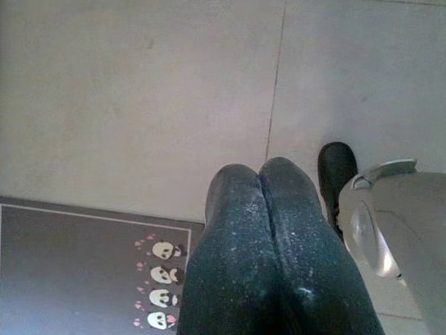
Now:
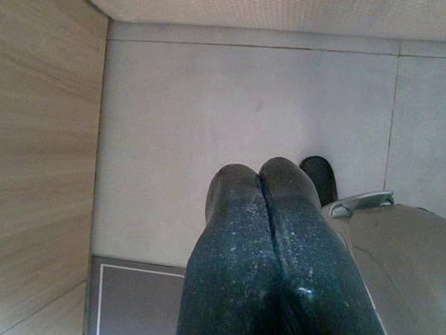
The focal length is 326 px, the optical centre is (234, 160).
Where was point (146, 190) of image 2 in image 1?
[42, 129]
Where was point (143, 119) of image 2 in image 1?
[37, 56]
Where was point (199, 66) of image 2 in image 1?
[91, 1]
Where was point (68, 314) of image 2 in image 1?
out of view
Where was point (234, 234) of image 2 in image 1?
on the gripper
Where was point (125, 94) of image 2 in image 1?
[17, 30]
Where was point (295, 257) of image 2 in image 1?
on the gripper
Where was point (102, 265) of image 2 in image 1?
[1, 205]
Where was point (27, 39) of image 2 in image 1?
out of view
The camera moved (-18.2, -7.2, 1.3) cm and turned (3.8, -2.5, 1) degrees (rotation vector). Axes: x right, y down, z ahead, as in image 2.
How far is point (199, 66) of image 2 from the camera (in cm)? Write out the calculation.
Match in image 1: (91, 1)
Lens distortion: small
With the camera's turn undone = (91, 1) rotated by (-3.8, 2.5, -1) degrees = (109, 32)
Shift in x = 109 − 199 = -90 px
Pixels from centre = 109 − 234 = -125 px
Depth = (focal length × move right − pixels from centre × move ahead) / shift = (326 × (-18.2) − (-125) × 1.3) / (-90) = (-5933.2 − (-162.5)) / (-90) = -5770.7 / (-90) = 64.1 cm
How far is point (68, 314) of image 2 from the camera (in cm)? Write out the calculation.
Match in image 1: out of view, so can't triangulate
Depth ≈ 60.2 cm
